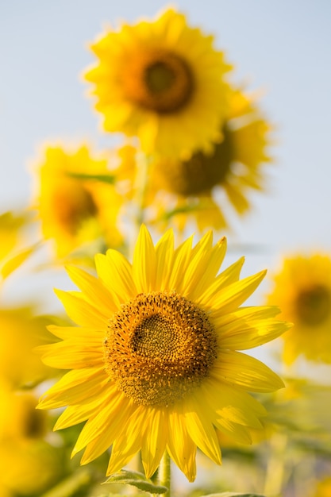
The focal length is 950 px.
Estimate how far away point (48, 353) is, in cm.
60.5
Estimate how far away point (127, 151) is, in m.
1.405
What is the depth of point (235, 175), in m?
1.558
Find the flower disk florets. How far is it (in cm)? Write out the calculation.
Location: (159, 348)
Opposite edges: (125, 394), (193, 302)
Apparent size = √((193 − 125)² + (394 − 302)²) = 114 px
Actual size ≈ 7.7 cm
Distance = focal length × actual size ÷ apparent size = 950 × 7.7 ÷ 114 = 64.2 cm
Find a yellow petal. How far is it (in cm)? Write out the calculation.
Location: (181, 445)
Opposite edges: (172, 411), (191, 481)
Apparent size = √((191 − 172)² + (481 − 411)²) = 73 px
Actual size ≈ 4.7 cm
Distance = focal length × actual size ÷ apparent size = 950 × 4.7 ÷ 73 = 61.2 cm
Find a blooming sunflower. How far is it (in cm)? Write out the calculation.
Location: (160, 354)
Opposite edges: (89, 461), (225, 242)
Apparent size = √((225 − 89)² + (461 − 242)²) = 258 px
Actual size ≈ 17.2 cm
Distance = focal length × actual size ÷ apparent size = 950 × 17.2 ÷ 258 = 63.3 cm
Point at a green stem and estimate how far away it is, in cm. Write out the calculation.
Location: (139, 197)
Opposite edges: (131, 256), (144, 154)
Apparent size = √((144 − 131)² + (256 − 154)²) = 103 px
Actual size ≈ 13.0 cm
Distance = focal length × actual size ÷ apparent size = 950 × 13.0 ÷ 103 = 119.9 cm
